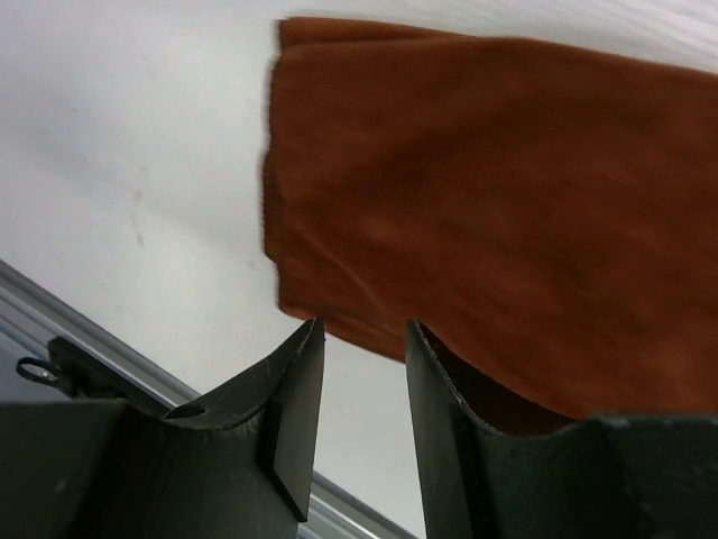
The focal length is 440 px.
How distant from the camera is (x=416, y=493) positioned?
0.963ft

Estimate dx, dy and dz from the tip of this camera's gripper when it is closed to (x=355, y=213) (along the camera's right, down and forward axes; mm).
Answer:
(-5, -48, 61)

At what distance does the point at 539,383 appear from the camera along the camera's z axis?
20.3cm

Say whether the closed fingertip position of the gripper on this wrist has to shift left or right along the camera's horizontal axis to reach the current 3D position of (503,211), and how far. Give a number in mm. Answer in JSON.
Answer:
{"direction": "right", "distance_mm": 56}

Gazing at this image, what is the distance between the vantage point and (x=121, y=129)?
0.266 meters

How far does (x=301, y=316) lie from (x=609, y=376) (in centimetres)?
16.3

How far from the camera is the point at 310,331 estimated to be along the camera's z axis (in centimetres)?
12.8

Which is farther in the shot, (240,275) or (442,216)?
(240,275)

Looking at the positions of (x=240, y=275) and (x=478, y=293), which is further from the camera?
(x=240, y=275)

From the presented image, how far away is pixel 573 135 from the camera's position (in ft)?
0.513

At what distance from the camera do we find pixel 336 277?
9.20 inches

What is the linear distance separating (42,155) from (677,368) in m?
0.402

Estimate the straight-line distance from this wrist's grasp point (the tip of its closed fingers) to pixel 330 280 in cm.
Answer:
9.0

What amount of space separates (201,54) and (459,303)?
7.02 inches

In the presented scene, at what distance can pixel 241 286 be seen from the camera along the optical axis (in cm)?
28.0

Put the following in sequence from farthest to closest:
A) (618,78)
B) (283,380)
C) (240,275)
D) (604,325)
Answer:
(240,275), (604,325), (618,78), (283,380)

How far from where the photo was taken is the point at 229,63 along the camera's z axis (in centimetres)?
21.6

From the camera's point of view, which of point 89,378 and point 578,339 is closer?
point 578,339

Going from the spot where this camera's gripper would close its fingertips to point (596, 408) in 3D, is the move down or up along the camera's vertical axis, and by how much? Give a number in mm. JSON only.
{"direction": "down", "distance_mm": 42}

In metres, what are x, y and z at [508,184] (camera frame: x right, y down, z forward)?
(0.055, -0.036, 0.173)

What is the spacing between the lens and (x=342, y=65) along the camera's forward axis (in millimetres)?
184

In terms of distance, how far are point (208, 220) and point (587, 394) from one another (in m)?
0.225

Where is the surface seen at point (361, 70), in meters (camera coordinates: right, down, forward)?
(-0.003, -0.085, 0.181)

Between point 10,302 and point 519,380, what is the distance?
472 mm

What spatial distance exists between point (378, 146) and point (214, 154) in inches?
4.09

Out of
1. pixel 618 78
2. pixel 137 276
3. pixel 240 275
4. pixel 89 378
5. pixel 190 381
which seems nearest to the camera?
pixel 618 78

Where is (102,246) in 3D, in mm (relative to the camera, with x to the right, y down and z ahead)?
(-199, -22, 327)
